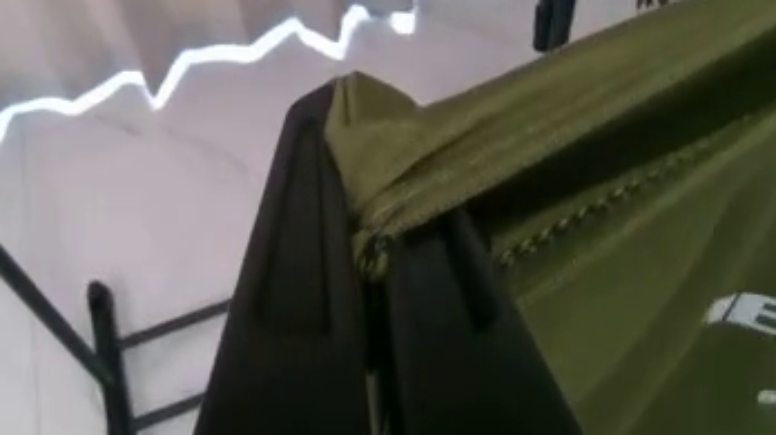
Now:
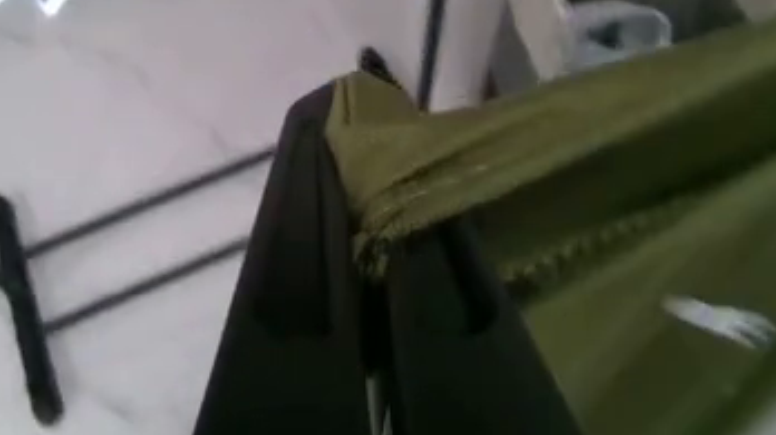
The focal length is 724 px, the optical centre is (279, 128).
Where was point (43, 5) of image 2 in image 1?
[151, 98]
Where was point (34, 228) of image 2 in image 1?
[131, 319]
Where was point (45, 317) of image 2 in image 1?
[137, 412]
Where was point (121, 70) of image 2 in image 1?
[222, 163]
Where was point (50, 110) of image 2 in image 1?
[152, 201]
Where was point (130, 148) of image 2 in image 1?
[228, 242]
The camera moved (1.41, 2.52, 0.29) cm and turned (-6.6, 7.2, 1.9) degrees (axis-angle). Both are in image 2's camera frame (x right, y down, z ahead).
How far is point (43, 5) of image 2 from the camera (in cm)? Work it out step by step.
In image 1: (151, 98)
Lens distortion: small
Without the rotation = (151, 98) rotated by (6.6, -7.2, -1.9) degrees = (50, 17)
Disparity in y = 17 − 5 = 12 px
Pixels from centre = 17 − 128 = -111 px
Depth = (focal length × move down − pixels from centre × move ahead) / disparity = (724 × 2.52 − (-111) × 0.29) / 12 = (1824.48 − (-32.19)) / 12 = 1856.67 / 12 = 154.7 cm
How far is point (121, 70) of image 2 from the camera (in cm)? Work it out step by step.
In image 1: (222, 163)
Lens distortion: small
Without the rotation = (222, 163) rotated by (6.6, -7.2, -1.9) degrees = (129, 83)
Disparity in y = 83 − 70 = 13 px
Pixels from centre = 83 − 128 = -45 px
Depth = (focal length × move down − pixels from centre × move ahead) / disparity = (724 × 2.52 − (-45) × 0.29) / 13 = (1824.48 − (-13.05)) / 13 = 1837.53 / 13 = 141.3 cm
